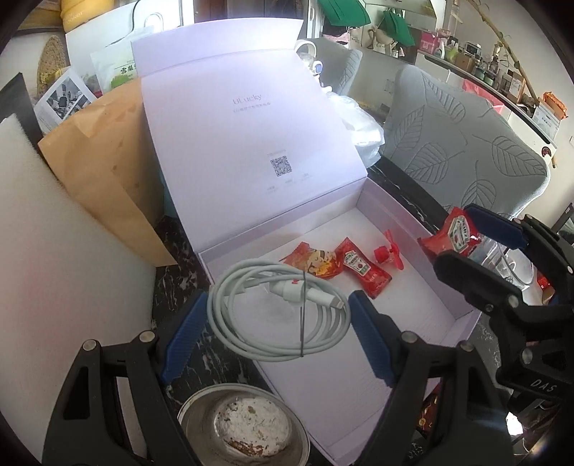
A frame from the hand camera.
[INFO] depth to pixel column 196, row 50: 18.5 cm
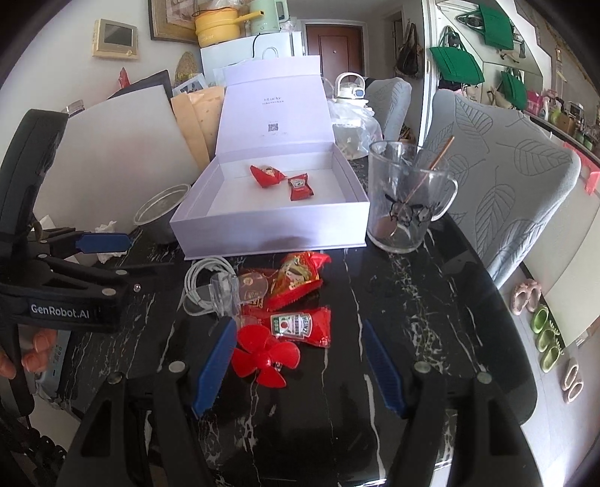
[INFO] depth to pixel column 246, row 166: 40.4 cm
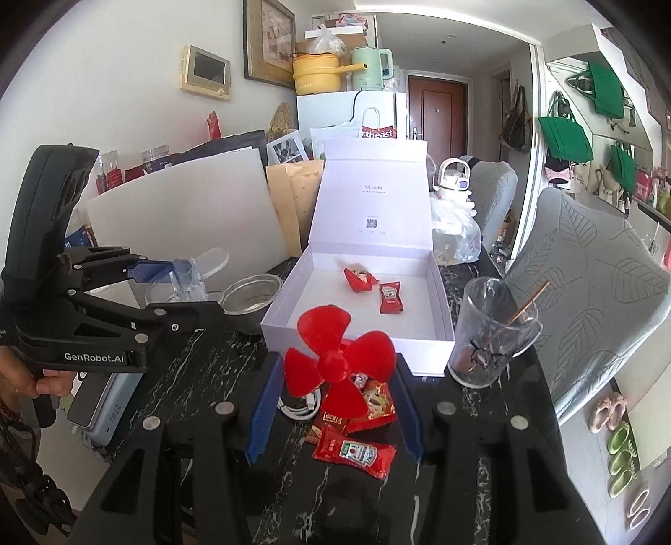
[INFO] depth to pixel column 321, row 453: 21.0 cm
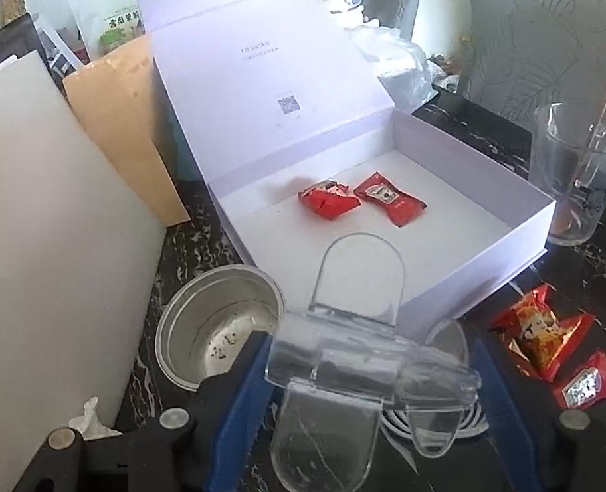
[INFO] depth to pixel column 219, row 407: 8.5 cm
